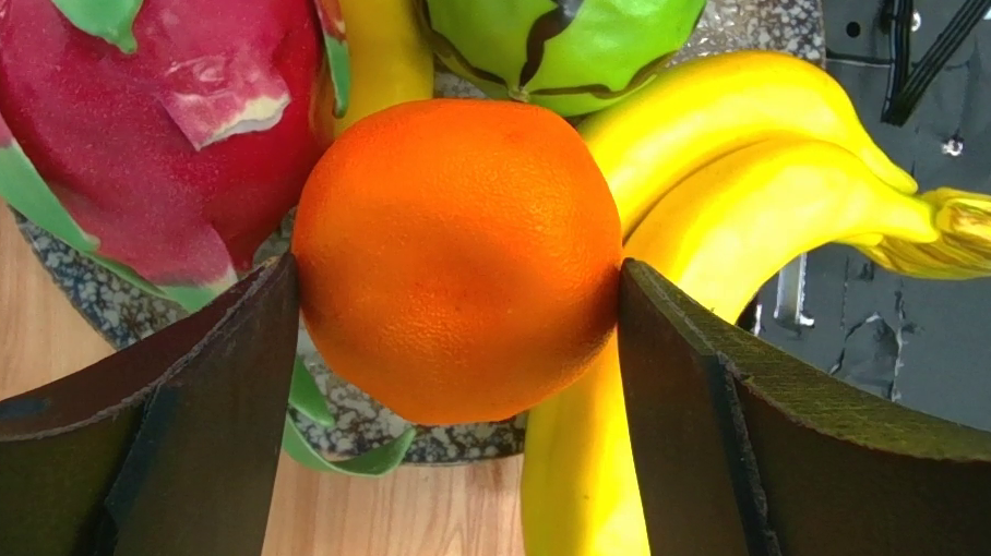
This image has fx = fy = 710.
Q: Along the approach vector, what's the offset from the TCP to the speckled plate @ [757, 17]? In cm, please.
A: 13.4
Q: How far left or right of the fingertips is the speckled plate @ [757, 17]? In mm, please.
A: right: 107
